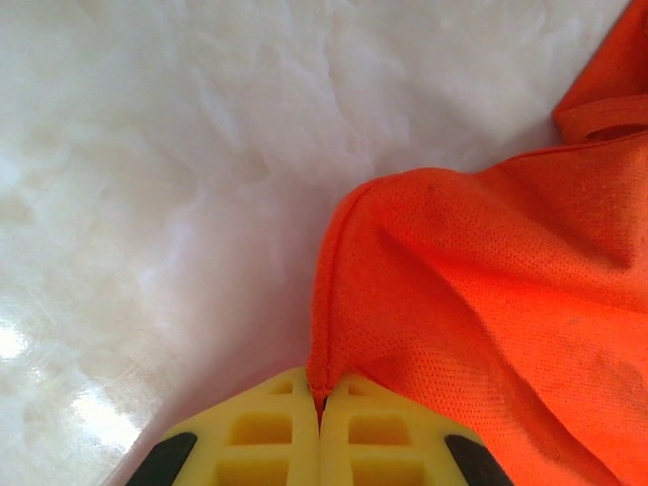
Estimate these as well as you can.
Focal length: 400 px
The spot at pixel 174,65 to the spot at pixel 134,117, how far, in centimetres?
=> The direct distance between the spot at pixel 174,65 and the spot at pixel 134,117 works out to 2.2 centimetres.
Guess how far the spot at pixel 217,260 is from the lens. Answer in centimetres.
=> In camera coordinates, the spot at pixel 217,260 has a depth of 14.1 centimetres.
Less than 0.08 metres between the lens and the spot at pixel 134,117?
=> no
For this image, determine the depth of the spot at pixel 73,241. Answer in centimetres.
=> The camera sees the spot at pixel 73,241 at a depth of 12.9 centimetres.
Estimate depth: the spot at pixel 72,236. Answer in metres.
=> The spot at pixel 72,236 sits 0.129 metres from the camera.
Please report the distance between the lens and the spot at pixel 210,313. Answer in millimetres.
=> The distance between the lens and the spot at pixel 210,313 is 142 millimetres.
